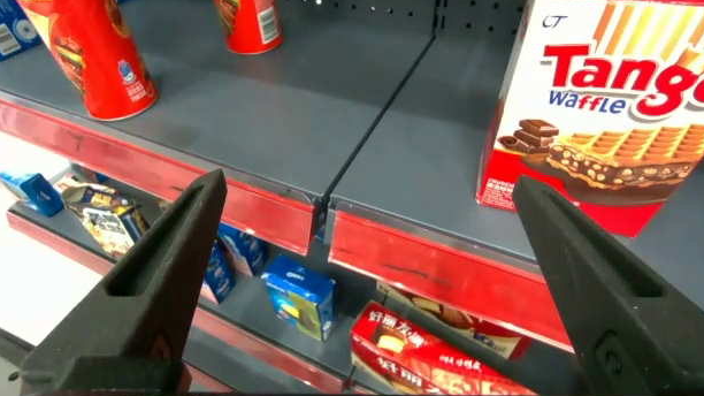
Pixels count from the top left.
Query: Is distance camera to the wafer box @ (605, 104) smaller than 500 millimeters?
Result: Yes
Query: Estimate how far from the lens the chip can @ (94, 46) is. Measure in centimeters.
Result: 30.8 centimeters, roughly.
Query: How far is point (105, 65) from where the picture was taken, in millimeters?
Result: That's 320 millimeters.
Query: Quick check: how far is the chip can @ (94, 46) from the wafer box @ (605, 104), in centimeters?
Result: It comes to 37.2 centimeters.
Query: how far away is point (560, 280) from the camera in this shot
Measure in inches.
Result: I'd say 3.8 inches.
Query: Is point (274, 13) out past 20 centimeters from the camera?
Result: Yes
